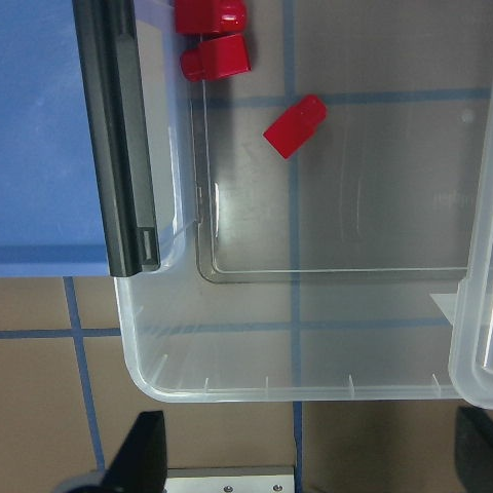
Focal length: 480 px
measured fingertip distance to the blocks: 30.1 centimetres.
